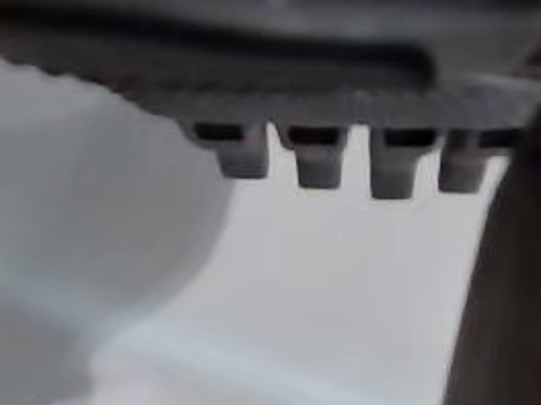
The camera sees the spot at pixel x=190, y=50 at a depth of 62 millimeters.
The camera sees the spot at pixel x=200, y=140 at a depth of 113 millimeters.
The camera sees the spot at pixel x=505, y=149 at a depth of 96 millimeters.
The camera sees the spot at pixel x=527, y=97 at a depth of 65 millimeters.
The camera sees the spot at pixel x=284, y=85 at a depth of 69 millimeters.
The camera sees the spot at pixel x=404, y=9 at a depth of 52 millimeters.
